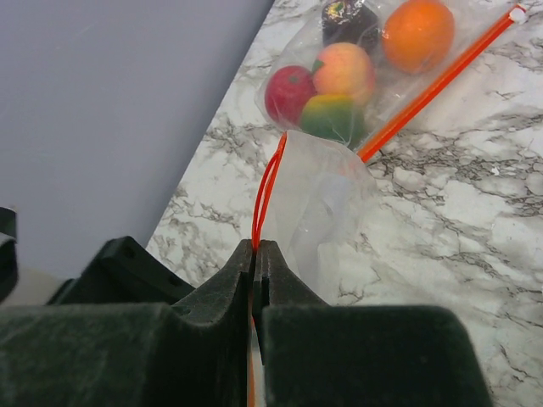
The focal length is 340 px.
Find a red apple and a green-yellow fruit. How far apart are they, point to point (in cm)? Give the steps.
Red apple: pixel (291, 91), depth ≈ 42.4 cm
Green-yellow fruit: pixel (333, 117), depth ≈ 37.0 cm
Gap in the image plane ≈ 6.3 cm
Depth gap = 42.4 - 37.0 = 5.4 cm
Distance = √(gap in the image plane² + depth gap²) = √(6.3² + 5.4²) = 8.3 cm
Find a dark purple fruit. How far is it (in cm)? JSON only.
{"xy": [348, 19], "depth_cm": 39.2}
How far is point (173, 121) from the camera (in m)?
0.603
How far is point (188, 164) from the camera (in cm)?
61.2
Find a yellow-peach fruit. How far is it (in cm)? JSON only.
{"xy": [344, 69], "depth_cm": 37.7}
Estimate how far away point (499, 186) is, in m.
0.323
